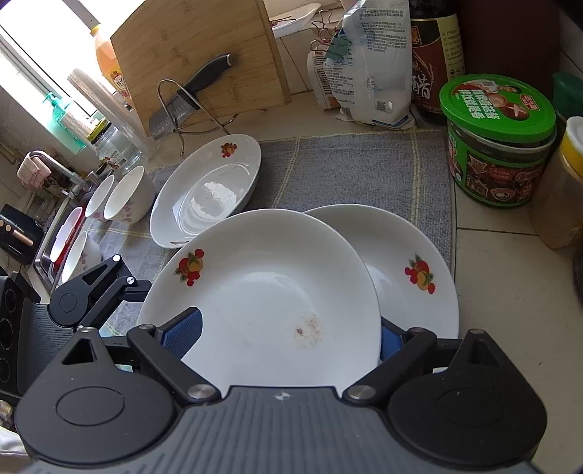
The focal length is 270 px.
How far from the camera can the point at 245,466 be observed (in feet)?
0.12

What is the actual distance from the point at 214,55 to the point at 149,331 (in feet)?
1.14

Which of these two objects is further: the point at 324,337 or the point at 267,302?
the point at 267,302

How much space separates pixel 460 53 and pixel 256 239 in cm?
25.5

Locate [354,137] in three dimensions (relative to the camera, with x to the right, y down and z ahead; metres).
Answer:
(0.082, -0.130, 0.283)

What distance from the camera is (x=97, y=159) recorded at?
2.657ft

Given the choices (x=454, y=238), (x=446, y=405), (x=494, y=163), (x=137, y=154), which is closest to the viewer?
(x=446, y=405)

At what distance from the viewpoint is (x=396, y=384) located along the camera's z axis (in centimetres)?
6.3

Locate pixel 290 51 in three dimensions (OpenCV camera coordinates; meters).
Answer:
(0.012, -0.297, 0.324)

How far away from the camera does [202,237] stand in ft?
0.61

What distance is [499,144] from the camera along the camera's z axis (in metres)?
0.12

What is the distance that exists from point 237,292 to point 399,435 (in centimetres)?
14.9

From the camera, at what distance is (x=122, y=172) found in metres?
0.60

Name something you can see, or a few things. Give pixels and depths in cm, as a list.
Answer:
- green-lidded jar (500, 139): 12.2 cm
- matching plate (408, 276): 17.8 cm
- clipped bag (364, 61): 21.4 cm
- knife (206, 73): 28.4 cm

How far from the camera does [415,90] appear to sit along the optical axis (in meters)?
0.23

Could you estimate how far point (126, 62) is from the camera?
1.179 feet

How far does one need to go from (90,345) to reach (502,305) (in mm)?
236

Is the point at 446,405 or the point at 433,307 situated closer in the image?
the point at 446,405
